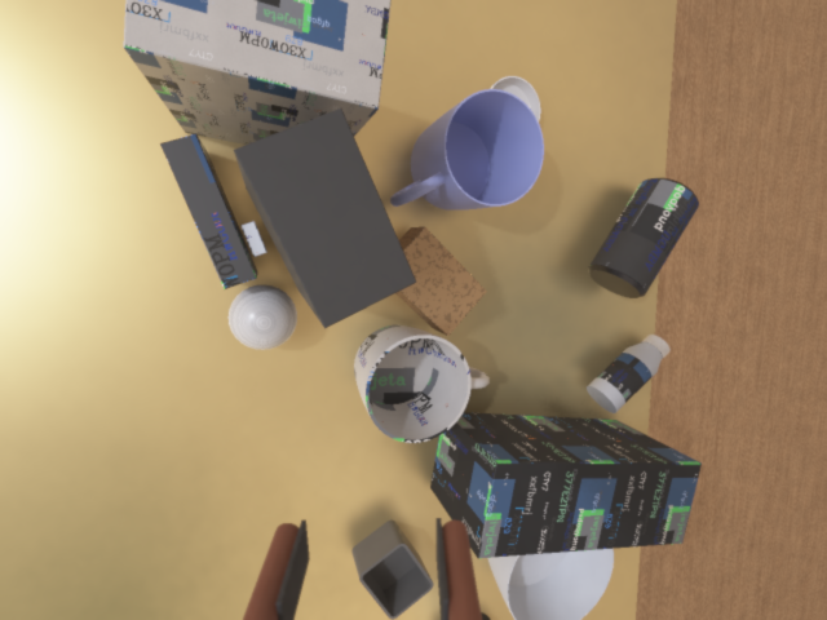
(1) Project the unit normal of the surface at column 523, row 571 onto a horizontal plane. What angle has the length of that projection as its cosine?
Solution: About 90 deg.
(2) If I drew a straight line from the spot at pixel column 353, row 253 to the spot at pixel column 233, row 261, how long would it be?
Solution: About 13.6 centimeters.
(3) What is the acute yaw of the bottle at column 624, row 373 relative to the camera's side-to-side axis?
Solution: About 37 deg.
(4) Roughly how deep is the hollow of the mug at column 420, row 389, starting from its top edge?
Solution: About 7.4 centimeters.
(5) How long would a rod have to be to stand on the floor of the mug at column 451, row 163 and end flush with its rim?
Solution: About 9.0 centimeters.
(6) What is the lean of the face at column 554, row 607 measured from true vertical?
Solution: About 9 deg.
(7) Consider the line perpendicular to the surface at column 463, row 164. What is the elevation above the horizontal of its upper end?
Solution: About 90 deg.
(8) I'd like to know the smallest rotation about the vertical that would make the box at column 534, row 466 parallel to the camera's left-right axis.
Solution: About 10 deg.
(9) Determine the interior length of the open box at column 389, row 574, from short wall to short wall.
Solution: About 6.5 centimeters.
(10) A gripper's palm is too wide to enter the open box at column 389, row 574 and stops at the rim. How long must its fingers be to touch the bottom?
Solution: About 3.8 centimeters.
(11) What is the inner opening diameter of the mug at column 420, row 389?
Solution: About 9.1 centimeters.
